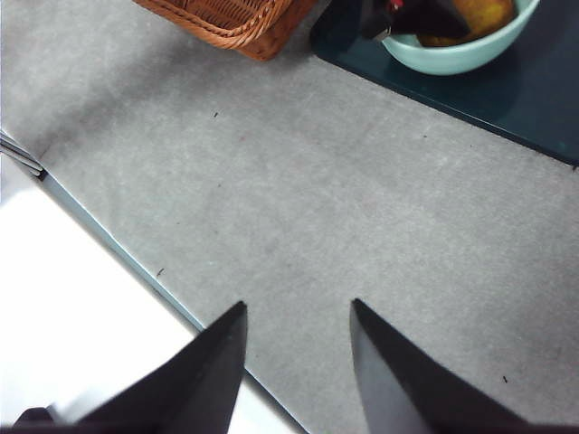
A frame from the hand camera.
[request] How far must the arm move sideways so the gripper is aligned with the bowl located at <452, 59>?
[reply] Probably 10.7 centimetres right.
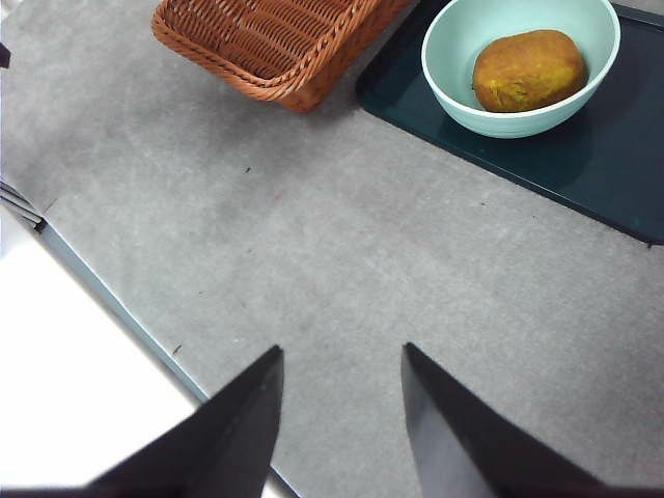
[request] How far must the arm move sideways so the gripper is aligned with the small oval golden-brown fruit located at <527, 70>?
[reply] Probably 11.9 centimetres right.
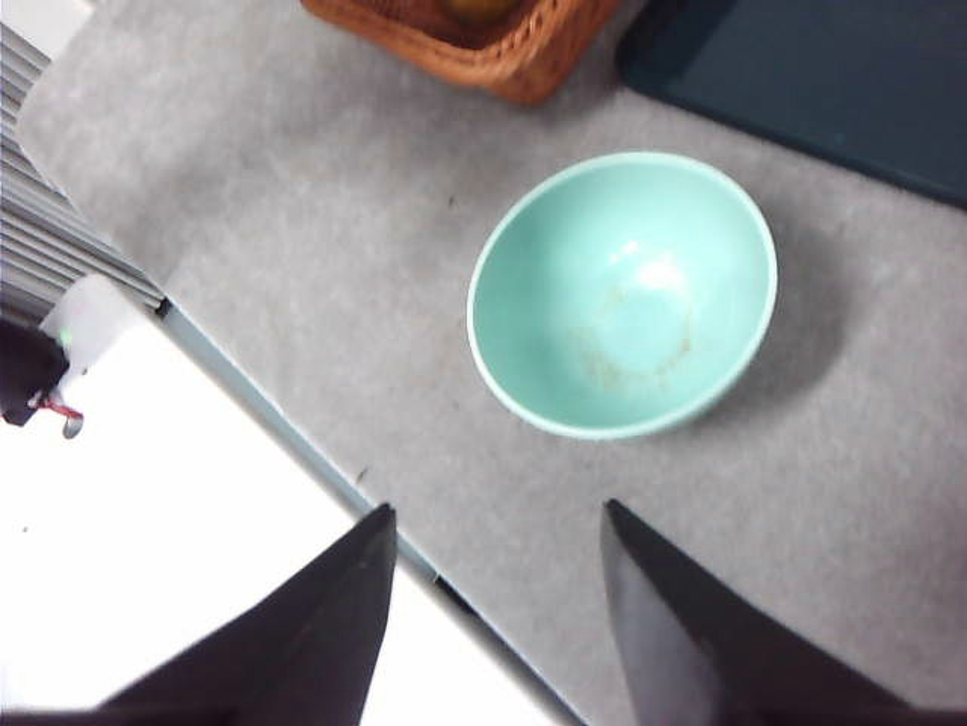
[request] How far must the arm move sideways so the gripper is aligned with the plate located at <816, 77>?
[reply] Probably 14.6 centimetres right.
